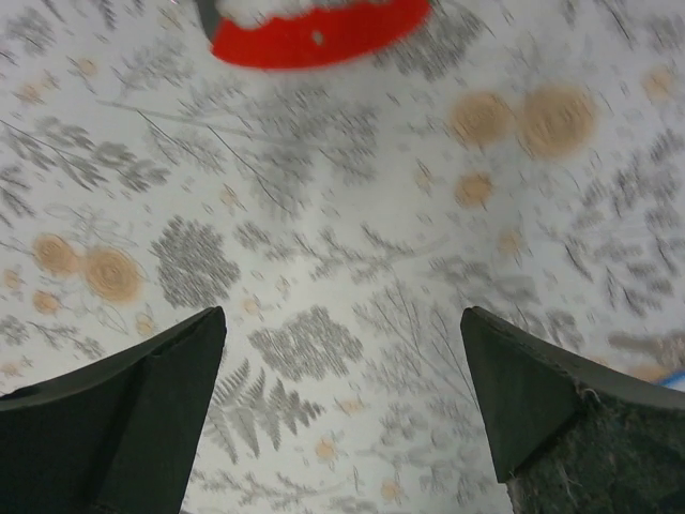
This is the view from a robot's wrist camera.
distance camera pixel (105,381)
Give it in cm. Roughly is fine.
About 8 cm

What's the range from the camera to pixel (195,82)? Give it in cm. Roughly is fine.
About 24 cm

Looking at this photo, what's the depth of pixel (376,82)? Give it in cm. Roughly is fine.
About 23 cm

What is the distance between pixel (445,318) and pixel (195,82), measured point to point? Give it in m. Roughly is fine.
About 0.20 m

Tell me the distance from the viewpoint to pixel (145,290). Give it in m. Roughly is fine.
About 0.28 m

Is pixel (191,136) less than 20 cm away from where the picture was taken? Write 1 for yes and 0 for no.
0

